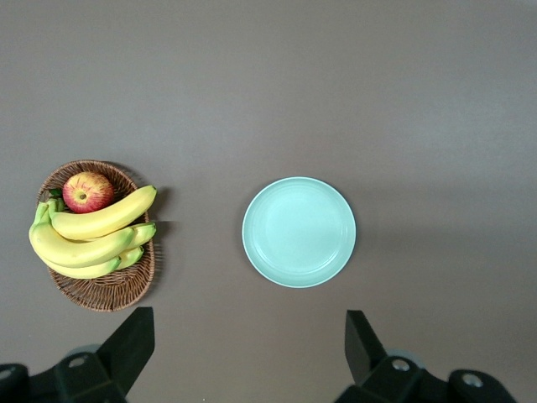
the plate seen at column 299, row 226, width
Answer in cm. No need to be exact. 20
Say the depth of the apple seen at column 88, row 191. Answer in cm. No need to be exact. 53
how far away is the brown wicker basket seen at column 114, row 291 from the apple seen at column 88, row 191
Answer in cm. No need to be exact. 20
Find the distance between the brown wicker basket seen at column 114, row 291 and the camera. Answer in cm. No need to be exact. 61
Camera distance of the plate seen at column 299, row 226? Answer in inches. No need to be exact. 23
